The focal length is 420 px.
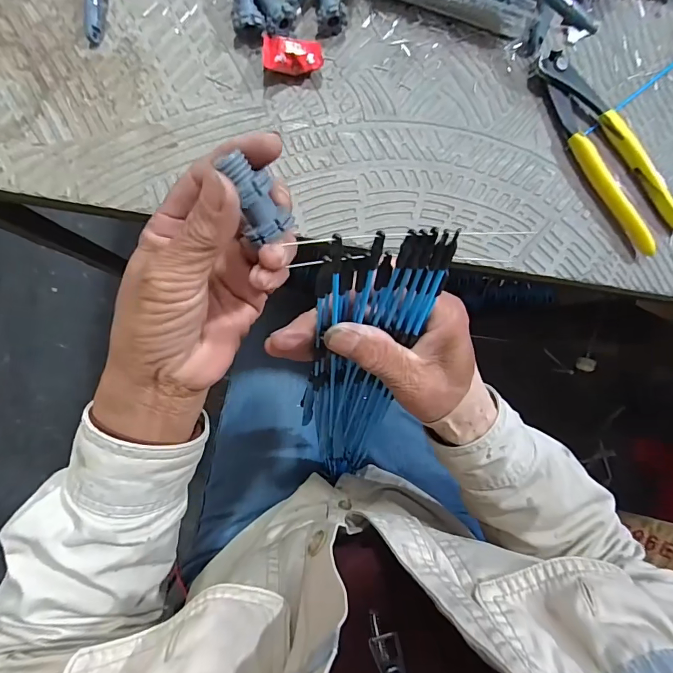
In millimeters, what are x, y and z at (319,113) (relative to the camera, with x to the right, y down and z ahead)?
(-12, -160, 301)

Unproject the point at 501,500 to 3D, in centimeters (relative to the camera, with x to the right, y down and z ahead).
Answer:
(10.9, 10.7, 27.1)

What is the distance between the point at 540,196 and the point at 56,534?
0.380 meters

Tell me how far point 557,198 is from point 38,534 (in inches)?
15.62

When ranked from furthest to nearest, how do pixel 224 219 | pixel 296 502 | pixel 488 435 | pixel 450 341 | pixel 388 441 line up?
pixel 388 441 > pixel 296 502 > pixel 488 435 > pixel 450 341 > pixel 224 219

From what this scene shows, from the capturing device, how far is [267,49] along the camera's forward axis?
28.6 cm

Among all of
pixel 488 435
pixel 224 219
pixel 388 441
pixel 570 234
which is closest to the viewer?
pixel 224 219

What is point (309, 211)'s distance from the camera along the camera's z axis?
11.68 inches

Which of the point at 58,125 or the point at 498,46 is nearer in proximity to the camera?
the point at 58,125

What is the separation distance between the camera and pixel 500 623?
7.76 inches

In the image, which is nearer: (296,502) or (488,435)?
(488,435)

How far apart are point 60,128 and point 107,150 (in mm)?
32

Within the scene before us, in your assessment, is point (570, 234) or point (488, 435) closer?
point (488, 435)

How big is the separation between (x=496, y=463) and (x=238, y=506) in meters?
0.287

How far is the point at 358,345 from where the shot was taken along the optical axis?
20.6cm

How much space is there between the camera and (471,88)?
313 mm

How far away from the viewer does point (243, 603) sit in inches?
7.45

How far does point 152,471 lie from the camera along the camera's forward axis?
0.228 meters

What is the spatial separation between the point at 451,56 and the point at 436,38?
0.058 ft

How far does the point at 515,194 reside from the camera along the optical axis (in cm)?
31.1

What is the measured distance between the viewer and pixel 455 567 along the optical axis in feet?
0.770

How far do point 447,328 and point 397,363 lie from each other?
0.031 m

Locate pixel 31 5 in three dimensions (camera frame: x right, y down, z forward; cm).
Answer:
(-20.2, -22.0, 28.4)
